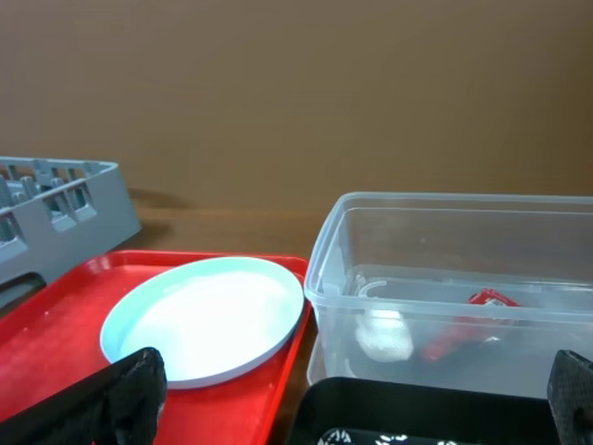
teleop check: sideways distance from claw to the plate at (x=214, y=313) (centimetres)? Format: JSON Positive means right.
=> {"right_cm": -14.4}
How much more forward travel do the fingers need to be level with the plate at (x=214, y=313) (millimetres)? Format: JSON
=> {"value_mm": 252}
